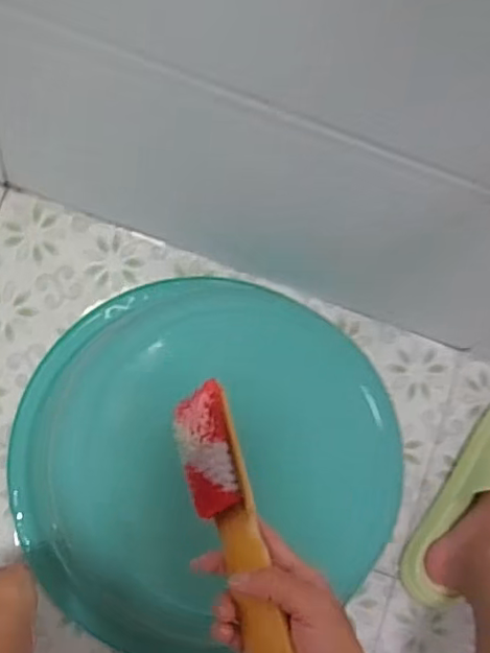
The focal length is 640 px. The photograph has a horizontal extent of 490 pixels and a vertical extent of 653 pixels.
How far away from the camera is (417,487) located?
827 mm

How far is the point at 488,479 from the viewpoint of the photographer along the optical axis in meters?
0.793

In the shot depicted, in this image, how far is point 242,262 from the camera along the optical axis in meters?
0.858

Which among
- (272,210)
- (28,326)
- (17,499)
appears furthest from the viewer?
(272,210)

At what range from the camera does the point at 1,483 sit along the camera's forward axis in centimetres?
68.8

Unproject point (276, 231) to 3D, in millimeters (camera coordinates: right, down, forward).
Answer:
(34, -111, 844)

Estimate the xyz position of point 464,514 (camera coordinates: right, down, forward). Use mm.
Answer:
(258, 225, 781)

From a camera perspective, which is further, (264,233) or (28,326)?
(264,233)

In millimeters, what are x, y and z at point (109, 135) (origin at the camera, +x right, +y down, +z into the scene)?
(-166, -223, 811)

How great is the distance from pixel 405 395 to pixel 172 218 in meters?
0.368

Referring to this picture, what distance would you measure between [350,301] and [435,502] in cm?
27.1

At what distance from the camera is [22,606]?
442mm

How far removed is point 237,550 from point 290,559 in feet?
0.124

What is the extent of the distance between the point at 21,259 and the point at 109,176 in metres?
0.152

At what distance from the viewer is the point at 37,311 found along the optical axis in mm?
760

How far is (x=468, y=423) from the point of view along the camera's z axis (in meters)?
0.861

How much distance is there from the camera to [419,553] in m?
0.779

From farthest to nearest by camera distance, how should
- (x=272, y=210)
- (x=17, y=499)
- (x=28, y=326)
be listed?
(x=272, y=210) > (x=28, y=326) > (x=17, y=499)

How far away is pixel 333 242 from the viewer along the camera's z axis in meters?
0.839

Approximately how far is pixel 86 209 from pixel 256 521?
0.556 metres

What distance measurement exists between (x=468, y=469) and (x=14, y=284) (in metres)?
0.595

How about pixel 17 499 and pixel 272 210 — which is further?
pixel 272 210
